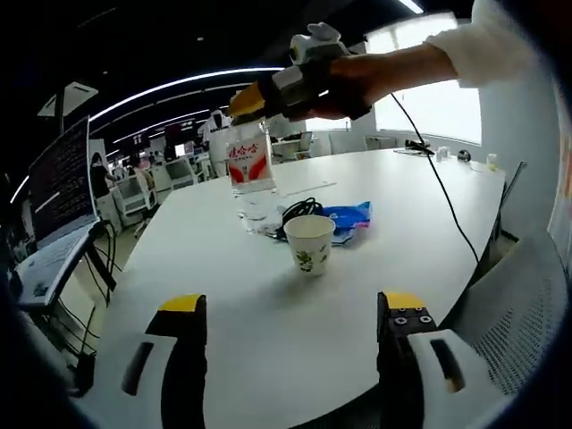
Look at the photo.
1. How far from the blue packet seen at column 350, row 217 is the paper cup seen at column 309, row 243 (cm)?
17.3
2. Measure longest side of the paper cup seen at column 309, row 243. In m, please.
0.088
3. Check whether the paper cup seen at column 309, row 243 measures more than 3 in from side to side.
no
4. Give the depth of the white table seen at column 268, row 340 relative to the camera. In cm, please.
19.0
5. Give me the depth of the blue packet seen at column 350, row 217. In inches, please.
15.2
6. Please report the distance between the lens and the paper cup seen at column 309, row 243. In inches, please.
9.8
